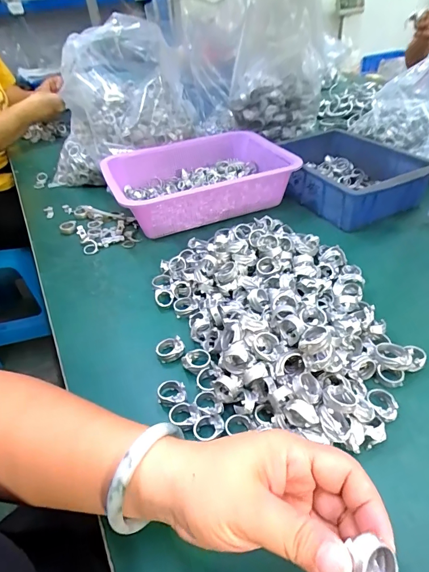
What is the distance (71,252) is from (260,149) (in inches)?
14.72

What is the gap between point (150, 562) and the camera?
24.5 cm

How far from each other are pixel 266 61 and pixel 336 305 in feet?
1.916

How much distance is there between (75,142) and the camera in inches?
28.33

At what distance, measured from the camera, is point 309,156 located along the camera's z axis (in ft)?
2.313

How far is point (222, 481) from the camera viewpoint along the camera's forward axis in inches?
7.49

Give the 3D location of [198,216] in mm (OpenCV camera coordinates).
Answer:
(-25, -112, 580)

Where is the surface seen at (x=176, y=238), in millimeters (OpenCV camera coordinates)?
(-61, -77, 576)

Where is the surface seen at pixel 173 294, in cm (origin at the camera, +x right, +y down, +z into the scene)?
(-5.1, 1.0, 44.8)

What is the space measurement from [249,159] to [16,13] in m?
1.910

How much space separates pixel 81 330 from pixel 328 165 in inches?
20.62

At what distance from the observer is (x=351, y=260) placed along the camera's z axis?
48.7cm

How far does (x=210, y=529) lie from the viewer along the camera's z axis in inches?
7.20

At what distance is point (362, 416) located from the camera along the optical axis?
296 millimetres

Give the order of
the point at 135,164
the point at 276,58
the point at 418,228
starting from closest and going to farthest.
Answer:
the point at 418,228, the point at 135,164, the point at 276,58

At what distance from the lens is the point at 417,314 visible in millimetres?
419

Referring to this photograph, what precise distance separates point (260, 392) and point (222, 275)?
0.152m

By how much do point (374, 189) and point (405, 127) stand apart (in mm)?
262

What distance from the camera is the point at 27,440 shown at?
242 mm

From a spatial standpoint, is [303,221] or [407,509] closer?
[407,509]

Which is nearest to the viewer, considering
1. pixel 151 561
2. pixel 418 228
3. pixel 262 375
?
pixel 151 561

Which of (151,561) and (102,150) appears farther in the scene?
(102,150)

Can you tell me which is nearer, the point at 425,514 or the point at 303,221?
the point at 425,514
